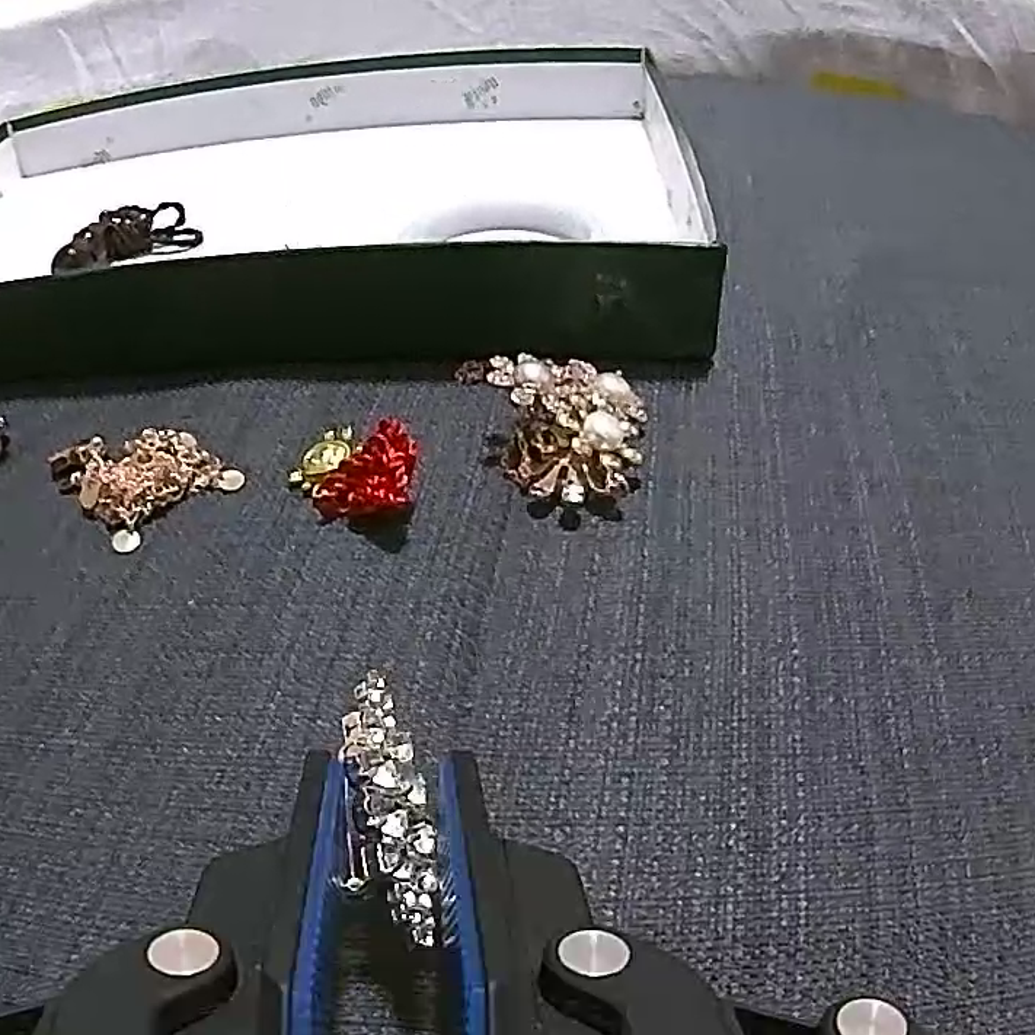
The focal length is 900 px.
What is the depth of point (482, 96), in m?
0.368
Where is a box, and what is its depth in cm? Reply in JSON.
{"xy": [411, 207], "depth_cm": 31.4}
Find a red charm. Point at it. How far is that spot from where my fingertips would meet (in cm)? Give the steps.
Where the fingertips would meet: at (399, 806), depth ≈ 12.9 cm
Red charm: at (371, 484), depth ≈ 19.2 cm
Ahead = object depth - fingertip depth = 19.2 - 12.9 = 6.3 cm
Right of the fingertips ≈ -0.5 cm
Down from the fingertips ≈ -5.3 cm
Total distance = √(ahead² + right² + down²) = √(6.3² + (-0.5)² + (-5.3)²) = 8.2 cm
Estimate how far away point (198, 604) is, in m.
0.187
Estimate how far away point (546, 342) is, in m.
0.228
